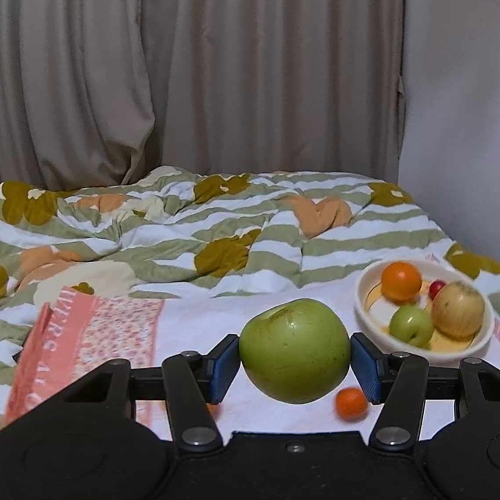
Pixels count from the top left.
- Is the white bowl located at [370, 278] supposed to come closer to the camera or go farther from the camera to get to the green apple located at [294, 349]?
- Closer
- Is the green apple too wide to fit between the fingers when they open to 2 centimetres?
- Yes
- The green apple doesn't move. Which way, right or left, does the white bowl located at [370, 278] need to travel in the image to reach it?
- Left
